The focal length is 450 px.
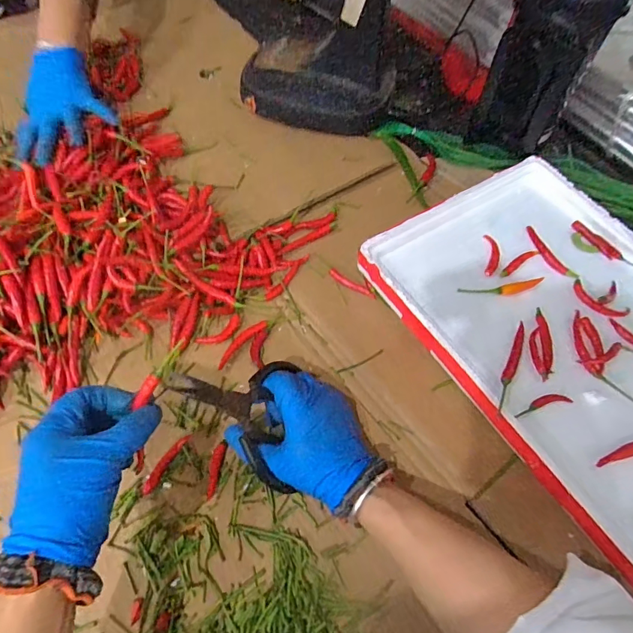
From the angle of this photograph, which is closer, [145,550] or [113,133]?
[145,550]

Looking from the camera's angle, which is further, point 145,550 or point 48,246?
point 48,246

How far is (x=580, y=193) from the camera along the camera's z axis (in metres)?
0.565

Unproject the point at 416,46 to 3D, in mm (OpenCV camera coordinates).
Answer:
(168, -455, 765)

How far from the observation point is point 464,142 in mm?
637

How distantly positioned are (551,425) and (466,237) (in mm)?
232

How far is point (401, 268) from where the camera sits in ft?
1.673

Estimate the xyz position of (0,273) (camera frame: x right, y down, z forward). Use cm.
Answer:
(-30.7, -4.2, 44.1)

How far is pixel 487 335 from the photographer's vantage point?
479 millimetres

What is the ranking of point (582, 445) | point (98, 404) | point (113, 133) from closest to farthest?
point (98, 404), point (582, 445), point (113, 133)

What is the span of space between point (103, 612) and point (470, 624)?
0.931ft

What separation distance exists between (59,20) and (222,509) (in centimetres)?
64.3

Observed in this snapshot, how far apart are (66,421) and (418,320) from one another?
324 millimetres

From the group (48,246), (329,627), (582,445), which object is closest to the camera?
(329,627)

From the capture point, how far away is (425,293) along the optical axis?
1.651 ft

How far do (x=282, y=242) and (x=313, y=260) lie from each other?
0.044 meters

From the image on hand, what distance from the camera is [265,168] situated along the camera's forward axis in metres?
0.605

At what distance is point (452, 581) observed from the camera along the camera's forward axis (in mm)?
322

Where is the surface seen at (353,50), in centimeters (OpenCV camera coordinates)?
(5.0, -35.8, 61.0)

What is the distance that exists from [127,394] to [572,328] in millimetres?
444

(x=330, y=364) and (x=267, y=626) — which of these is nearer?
(x=267, y=626)

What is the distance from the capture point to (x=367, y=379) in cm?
47.9

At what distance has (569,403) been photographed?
1.444 ft
